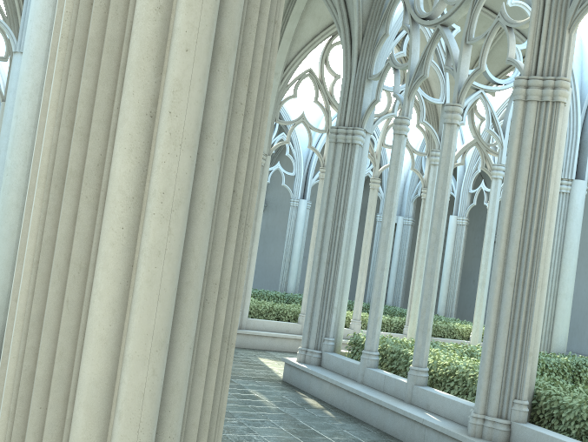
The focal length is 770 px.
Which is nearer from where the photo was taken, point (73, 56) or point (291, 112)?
point (73, 56)

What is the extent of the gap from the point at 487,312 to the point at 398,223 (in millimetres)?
19195

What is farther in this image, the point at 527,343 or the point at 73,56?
the point at 527,343

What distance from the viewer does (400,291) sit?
26.6 meters

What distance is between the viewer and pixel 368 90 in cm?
1202

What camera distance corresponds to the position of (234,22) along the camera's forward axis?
8.07ft

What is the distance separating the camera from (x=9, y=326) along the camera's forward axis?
2.78 meters

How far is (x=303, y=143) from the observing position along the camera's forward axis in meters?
26.5

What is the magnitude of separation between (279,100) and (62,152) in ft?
47.6

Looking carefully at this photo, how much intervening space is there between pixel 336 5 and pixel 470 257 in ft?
64.4

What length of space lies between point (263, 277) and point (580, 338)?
12058mm

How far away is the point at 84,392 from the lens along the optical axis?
7.55 feet

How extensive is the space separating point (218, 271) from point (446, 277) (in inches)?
855

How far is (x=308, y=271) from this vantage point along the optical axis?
16960 millimetres

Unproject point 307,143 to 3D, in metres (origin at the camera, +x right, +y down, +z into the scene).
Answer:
(0.46, -2.67, 26.57)

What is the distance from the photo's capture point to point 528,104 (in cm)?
778

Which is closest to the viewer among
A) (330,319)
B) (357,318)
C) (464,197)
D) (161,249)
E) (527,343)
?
(161,249)

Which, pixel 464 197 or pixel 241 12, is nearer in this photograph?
pixel 241 12

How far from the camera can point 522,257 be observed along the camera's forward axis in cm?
765

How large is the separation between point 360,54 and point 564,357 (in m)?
6.23

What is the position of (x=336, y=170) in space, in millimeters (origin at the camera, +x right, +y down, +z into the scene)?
(668, -777, 12011)

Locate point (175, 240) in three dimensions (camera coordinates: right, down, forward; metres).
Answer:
(-0.34, 0.06, 2.29)

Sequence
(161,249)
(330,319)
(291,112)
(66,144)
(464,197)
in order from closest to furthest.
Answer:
(161,249) → (66,144) → (330,319) → (464,197) → (291,112)
